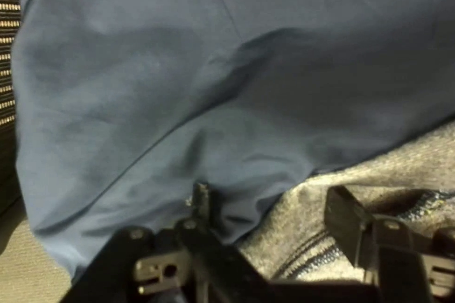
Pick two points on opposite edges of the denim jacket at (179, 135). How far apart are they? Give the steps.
Actual size: about 17.1 cm
Opposite edges: (17, 135), (410, 135)
Apparent size = 410 - 17 = 393 px
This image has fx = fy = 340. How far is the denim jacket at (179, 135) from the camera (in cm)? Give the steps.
Depth = focal length * actual size / apparent size = 340 * 17.1 / 393 = 14.8 cm
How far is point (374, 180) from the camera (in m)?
0.140
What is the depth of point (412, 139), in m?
0.138
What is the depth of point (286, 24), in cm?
14.0
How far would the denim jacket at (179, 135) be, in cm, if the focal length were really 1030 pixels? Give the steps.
Depth = focal length * actual size / apparent size = 1030 * 17.1 / 393 = 44.8 cm
